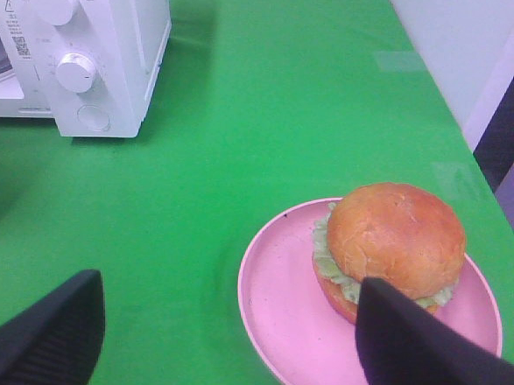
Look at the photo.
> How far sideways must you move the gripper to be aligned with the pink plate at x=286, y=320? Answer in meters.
right 0.047 m
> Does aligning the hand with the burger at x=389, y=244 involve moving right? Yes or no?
yes
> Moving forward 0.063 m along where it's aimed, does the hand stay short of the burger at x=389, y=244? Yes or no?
yes
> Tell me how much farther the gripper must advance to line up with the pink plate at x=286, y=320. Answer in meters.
~0.200 m
